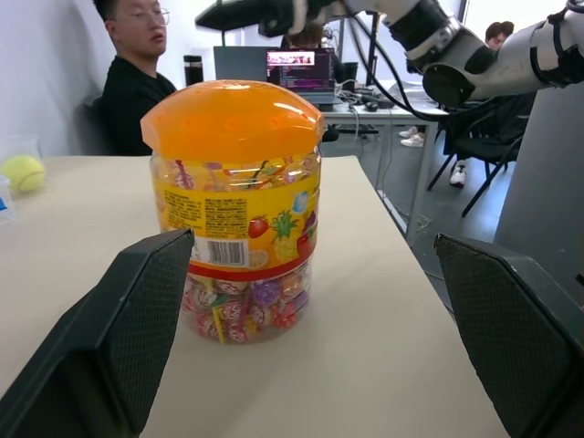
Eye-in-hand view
Estimate the real-world distance between the spot at 209,281 and the spot at 568,36. In cm, please. Round it. Leave out the unit. Answer: 37
Estimate the real-world distance between the spot at 95,319 and the spot at 508,408. In cm, please. Round it. Leave out the unit. Answer: 8
Estimate the real-world distance between the spot at 471,350 and the spot at 262,162. In cm, please. Round it. Leave out the unit. Answer: 16
How far does the spot at 209,281 lie from the point of view of this shot in cm? Round it. Leave out the unit. Answer: 25
Which one is less deep in the scene, the spot at 262,162 or the spot at 508,408? Answer: spot at 508,408
Find the depth of the spot at 568,36. In cm, please. Round it. Leave out the unit. Answer: 32
Is it more than 5cm from the camera to the spot at 471,350? Reply YES or NO. Answer: YES
